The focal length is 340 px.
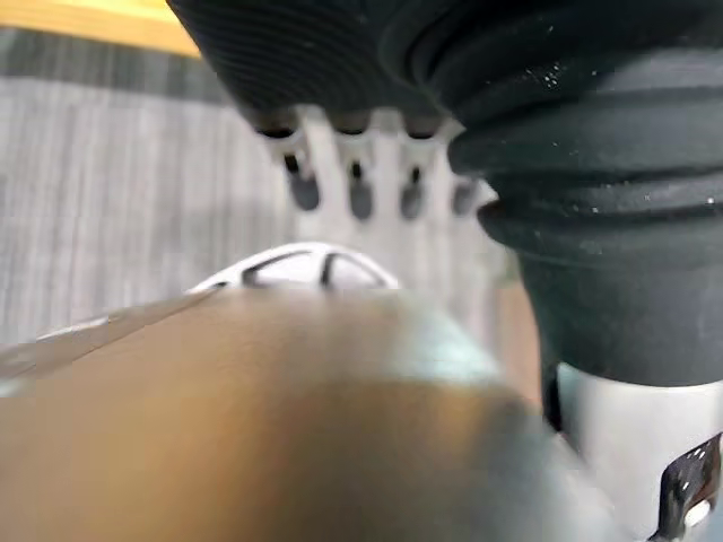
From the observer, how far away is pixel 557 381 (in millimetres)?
83

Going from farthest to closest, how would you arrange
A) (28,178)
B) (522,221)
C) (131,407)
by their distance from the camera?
(28,178) > (131,407) > (522,221)

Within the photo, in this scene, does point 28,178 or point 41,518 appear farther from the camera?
point 28,178

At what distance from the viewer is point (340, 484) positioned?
0.254 feet

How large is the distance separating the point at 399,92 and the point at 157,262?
510 millimetres

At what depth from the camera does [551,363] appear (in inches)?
3.24

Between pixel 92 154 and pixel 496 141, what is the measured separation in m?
0.612

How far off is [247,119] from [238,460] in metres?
0.103

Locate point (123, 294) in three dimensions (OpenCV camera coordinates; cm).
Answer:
(-34.6, 1.8, 47.4)

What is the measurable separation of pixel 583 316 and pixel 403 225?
0.556 m

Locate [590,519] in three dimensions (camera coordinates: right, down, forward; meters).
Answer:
(0.045, 0.050, 0.072)

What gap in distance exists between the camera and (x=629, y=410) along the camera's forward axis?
72 millimetres

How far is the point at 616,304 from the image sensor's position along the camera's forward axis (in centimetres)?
6.3

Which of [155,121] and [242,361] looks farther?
[155,121]

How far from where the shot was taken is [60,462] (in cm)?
7.9

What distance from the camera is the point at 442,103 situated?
73 mm

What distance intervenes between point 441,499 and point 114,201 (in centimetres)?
57.9

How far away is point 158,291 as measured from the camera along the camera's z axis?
0.486 m

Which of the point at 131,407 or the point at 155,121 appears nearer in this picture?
the point at 131,407

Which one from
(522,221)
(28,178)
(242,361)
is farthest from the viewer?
(28,178)

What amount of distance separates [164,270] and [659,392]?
555 mm

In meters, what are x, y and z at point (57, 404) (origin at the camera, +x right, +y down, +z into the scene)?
(-0.093, 0.036, 0.100)

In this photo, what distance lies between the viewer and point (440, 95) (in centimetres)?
7.1
